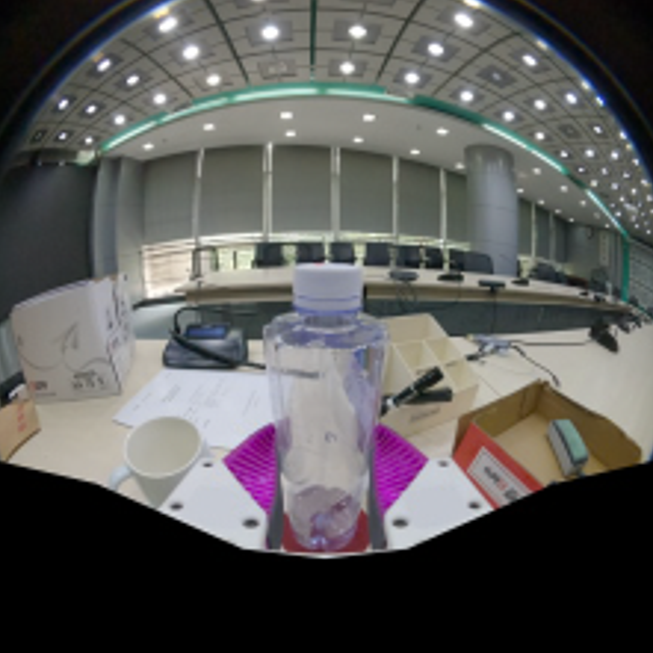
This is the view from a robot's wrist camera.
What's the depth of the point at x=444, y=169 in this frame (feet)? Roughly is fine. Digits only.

16

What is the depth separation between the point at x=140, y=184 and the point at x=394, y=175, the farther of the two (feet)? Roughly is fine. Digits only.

5

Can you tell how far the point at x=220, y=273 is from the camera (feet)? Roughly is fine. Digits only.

7

